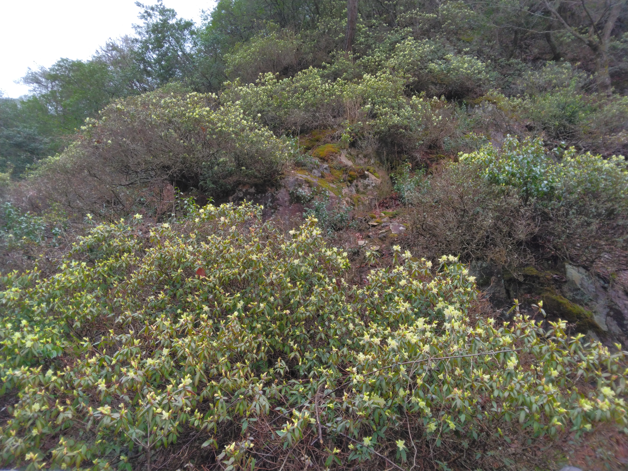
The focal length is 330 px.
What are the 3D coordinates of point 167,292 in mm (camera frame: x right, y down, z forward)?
(-1459, 567, 3309)

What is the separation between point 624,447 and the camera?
1.94 m

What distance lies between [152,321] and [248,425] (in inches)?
55.8

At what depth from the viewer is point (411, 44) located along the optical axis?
9.59 metres

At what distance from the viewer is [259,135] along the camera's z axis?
634cm

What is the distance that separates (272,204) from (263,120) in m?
3.04

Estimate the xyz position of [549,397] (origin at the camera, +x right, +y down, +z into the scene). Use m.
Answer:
(1.31, 0.90, 1.84)

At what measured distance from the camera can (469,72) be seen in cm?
898

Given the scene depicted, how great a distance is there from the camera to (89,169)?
652 centimetres

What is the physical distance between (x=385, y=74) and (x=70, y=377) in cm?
871

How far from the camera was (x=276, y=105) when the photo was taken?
8305mm

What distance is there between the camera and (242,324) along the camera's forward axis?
9.23 feet

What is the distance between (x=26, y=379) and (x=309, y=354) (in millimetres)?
1889

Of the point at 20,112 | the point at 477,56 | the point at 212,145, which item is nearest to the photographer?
the point at 212,145

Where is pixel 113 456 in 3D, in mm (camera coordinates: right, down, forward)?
(-1410, 1555, 2340)

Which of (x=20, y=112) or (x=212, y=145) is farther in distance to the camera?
(x=20, y=112)

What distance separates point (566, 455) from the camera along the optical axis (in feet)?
6.86

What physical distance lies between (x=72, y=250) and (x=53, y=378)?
2.03 meters

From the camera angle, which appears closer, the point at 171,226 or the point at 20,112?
the point at 171,226

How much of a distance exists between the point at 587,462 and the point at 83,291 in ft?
13.9

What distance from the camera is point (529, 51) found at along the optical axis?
37.9 ft

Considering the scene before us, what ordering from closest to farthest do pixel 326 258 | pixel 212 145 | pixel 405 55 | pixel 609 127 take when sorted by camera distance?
1. pixel 326 258
2. pixel 212 145
3. pixel 609 127
4. pixel 405 55

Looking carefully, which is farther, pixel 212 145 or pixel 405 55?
pixel 405 55
